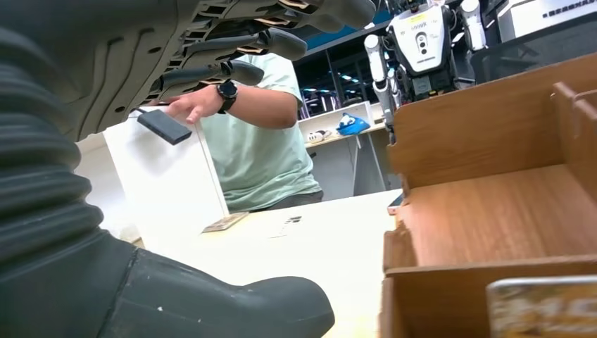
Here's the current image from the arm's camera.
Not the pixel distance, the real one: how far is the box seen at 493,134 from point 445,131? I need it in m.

0.030

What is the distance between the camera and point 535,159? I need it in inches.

8.0

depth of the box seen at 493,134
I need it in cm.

20.5

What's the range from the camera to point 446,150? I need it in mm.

217

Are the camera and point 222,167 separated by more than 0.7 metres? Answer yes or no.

yes

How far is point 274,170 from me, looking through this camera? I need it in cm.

96.3

